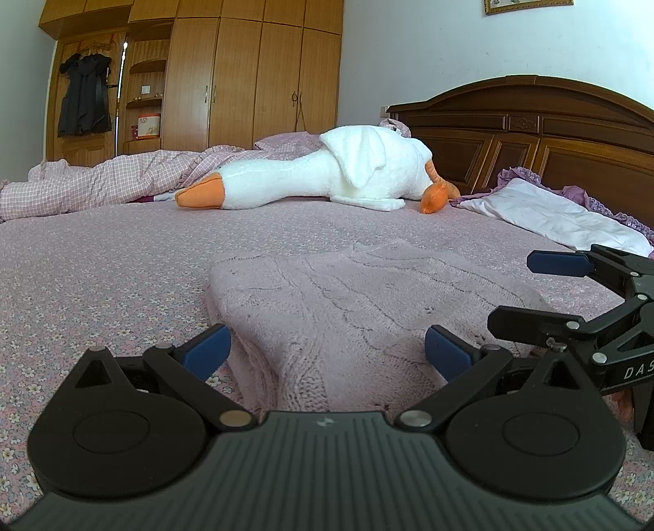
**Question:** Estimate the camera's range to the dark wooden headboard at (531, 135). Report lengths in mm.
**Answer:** 1085mm.

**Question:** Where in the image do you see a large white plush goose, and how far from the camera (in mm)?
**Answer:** (327, 175), 866mm

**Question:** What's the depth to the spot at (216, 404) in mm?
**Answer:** 65mm.

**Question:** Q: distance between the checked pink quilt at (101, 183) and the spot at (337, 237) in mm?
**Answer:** 723mm.

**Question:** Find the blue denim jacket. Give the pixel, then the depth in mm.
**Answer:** No blue denim jacket visible.

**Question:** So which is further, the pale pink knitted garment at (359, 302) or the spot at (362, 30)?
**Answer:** The spot at (362, 30).

